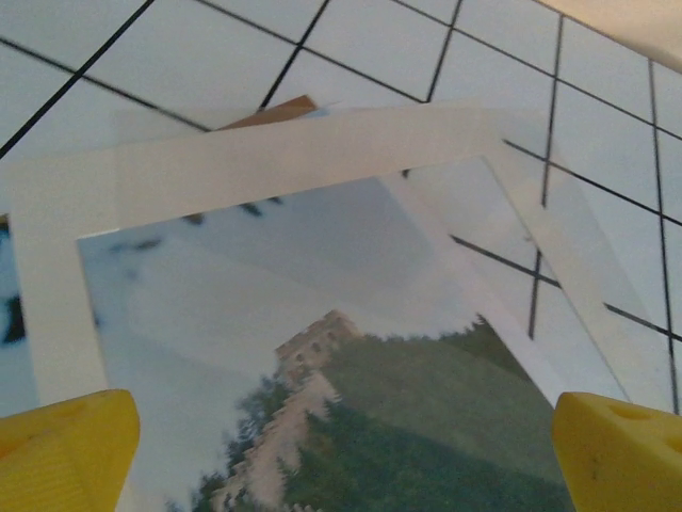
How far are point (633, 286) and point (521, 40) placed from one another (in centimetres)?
23.2

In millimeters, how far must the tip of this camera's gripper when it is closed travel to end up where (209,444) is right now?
111

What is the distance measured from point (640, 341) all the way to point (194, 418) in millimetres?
265

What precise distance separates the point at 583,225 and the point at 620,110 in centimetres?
14.7

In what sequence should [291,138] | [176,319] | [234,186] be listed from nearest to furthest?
[176,319] → [234,186] → [291,138]

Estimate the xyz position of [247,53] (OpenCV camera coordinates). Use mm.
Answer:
(-61, -136, 278)

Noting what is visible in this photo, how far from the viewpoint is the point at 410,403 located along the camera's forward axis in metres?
0.207

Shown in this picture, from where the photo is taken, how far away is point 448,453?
201mm

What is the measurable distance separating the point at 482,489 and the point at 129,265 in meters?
0.199

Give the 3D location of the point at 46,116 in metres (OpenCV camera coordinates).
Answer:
(-0.156, -0.075, 0.223)

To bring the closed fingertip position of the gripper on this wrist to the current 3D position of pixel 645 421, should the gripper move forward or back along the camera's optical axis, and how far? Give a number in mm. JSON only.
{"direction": "back", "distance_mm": 18}

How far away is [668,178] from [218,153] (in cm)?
35.1

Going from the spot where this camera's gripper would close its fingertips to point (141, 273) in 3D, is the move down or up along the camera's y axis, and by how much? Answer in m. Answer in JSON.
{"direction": "up", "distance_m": 0.027}

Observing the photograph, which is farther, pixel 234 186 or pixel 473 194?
pixel 473 194

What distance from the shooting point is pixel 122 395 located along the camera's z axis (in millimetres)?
89

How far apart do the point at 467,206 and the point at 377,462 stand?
163 millimetres

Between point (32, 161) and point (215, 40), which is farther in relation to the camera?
point (215, 40)

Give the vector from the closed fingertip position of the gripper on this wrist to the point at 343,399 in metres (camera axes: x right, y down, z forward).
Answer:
(0.001, 0.033, 0.106)

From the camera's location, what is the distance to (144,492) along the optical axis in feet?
0.542

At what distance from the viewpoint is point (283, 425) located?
0.188 m

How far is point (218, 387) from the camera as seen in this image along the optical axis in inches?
7.41

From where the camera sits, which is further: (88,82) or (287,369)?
(88,82)

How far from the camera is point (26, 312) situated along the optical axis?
0.594ft

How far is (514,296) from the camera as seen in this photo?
0.825 ft

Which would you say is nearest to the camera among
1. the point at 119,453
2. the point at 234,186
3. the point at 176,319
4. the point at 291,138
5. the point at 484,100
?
the point at 119,453

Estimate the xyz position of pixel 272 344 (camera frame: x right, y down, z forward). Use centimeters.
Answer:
(-3.2, 4.1, 20.2)

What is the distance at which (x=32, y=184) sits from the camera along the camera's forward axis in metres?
0.205
